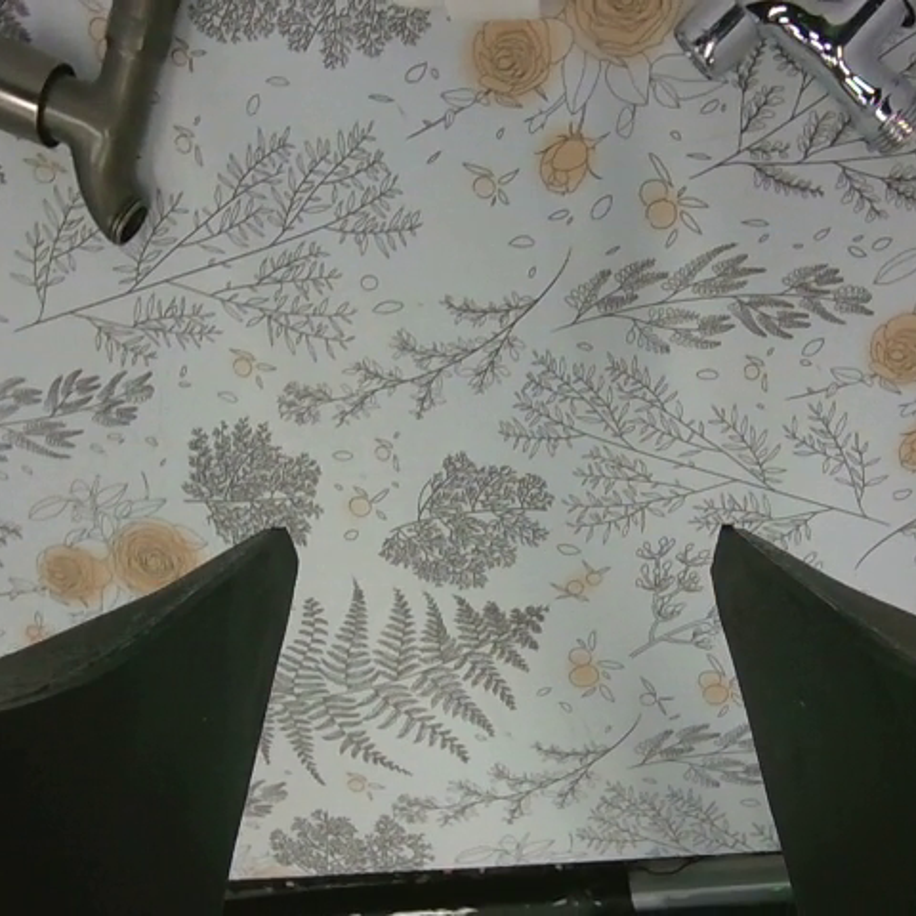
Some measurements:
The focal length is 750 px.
Relative to my fingers, the faucet at pixel (12, 86) is on my left.
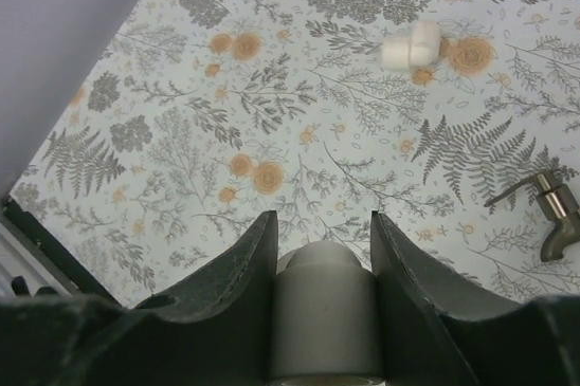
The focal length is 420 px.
Relative to my fingers, the small white fitting at pixel (416, 51) is on my right.
